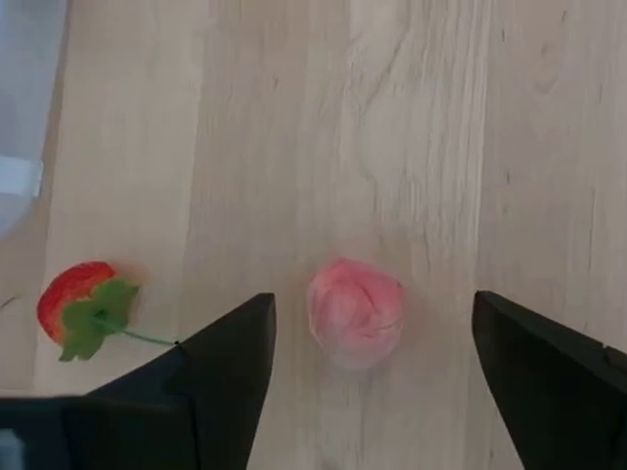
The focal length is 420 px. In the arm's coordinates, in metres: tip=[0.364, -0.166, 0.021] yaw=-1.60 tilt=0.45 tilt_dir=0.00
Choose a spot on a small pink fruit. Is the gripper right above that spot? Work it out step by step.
Small pink fruit: pixel (355, 311)
Spot straight below the gripper: (370, 308)
Offset right in the image ≈ -0.004 m
Offset up in the image ≈ -0.001 m
Image right, in the arm's axes = (cos(yaw), sin(yaw)) = (cos(-1.60), sin(-1.60)) = (-0.029, -1.000)
Image up, in the arm's axes = (-sin(yaw), cos(yaw)) = (1.000, -0.029)
Move = offset right × image right + offset up × image up = -0.004 × (-0.029, -1.000) + (-0.001) × (1.000, -0.029) = (-0.001, 0.004) m
Target = tip + move = (0.364, -0.166) + (-0.001, 0.004) = (0.363, -0.162) m
Distance to move = √((-0.001)² + 0.004²) = 0.004 m
Lined up (within 0.02 m)? 0.004 < 0.02, so yes
